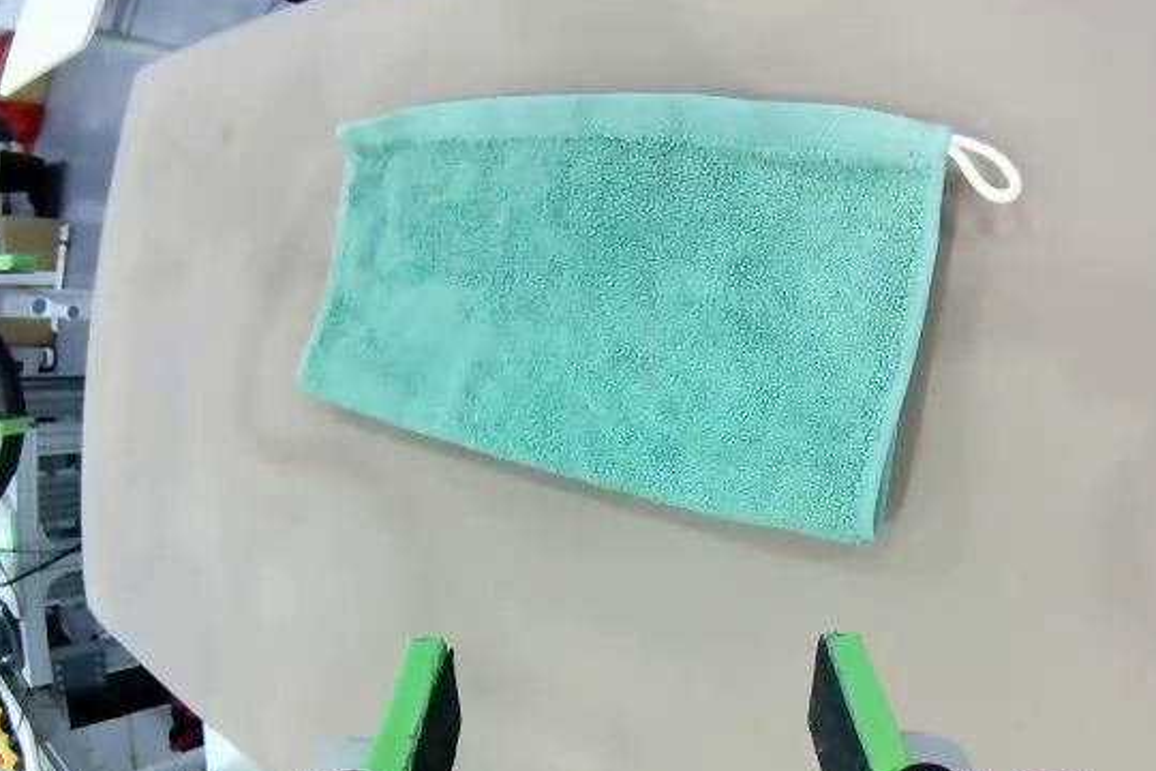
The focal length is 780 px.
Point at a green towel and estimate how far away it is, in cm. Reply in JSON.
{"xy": [658, 298], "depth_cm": 34.4}
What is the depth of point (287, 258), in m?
0.49
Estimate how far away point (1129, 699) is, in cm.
24.9
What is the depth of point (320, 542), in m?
0.49
